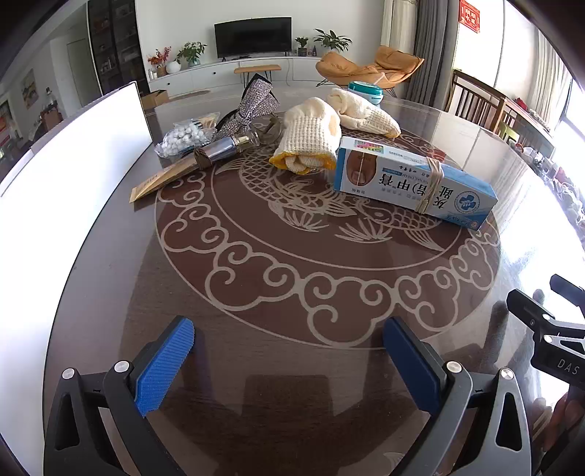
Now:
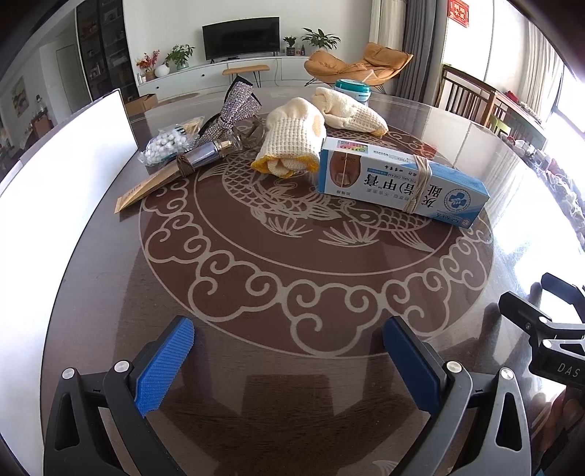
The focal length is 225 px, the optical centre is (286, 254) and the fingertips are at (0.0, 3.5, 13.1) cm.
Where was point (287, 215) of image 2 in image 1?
[304, 210]
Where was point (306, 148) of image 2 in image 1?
[324, 146]
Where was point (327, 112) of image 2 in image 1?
[342, 112]
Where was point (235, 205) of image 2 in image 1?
[253, 198]
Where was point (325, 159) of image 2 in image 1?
[343, 157]
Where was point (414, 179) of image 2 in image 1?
[426, 181]
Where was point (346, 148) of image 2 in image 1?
[363, 147]
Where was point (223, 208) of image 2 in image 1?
[241, 201]
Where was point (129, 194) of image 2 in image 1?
[145, 185]
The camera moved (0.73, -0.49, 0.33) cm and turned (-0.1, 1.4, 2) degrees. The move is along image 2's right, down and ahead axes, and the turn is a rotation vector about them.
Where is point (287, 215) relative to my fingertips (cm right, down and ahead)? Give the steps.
Same point in image 1: (304, 210)
Lens distortion: small
Corrected for the turn = (304, 210) rotated by (0.1, -1.4, -2) degrees = (297, 209)
Disparity in x = 297 - 287 = 10 px
Pixels from centre = 297 - 286 = 11 px
Depth = (focal length · move right - pixels from centre · move ahead) / disparity = (225 · 0.73 - 11 · 0.33) / 10 = (164.25 - 3.63) / 10 = 160.62 / 10 = 16.1 cm
Right of the camera = (x - centre x) · depth / focal length = (287 - 286) · 16.1 / 225 = 0.1 cm
Down from the camera = (y - centre y) · depth / focal length = (215 - 254) · 16.1 / 225 = -2.8 cm
Offset = (right, down, depth) - fingertips = (0.1, -2.8, 16.1) - (0.0, 3.5, 13.1) = (0.1, -6.3, 3.0) cm
If I closed now, would that point be between the fingertips? no
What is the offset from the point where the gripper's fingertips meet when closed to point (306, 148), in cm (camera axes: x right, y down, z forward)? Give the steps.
Same point in image 1: (324, 146)
Lens distortion: small
Corrected for the turn = (324, 146) rotated by (0.1, -1.4, -2) degrees = (315, 145)
Disparity in x = 315 - 306 = 9 px, too small to triangulate
Estimated depth ≈ 16.2 cm
Right of the camera ≈ 1.6 cm
Down from the camera ≈ -8.3 cm
Offset = (right, down, depth) - fingertips = (1.6, -8.3, 16.2) - (0.0, 3.5, 13.1) = (1.6, -11.8, 3.1) cm
If I closed now, would that point be between the fingertips? no
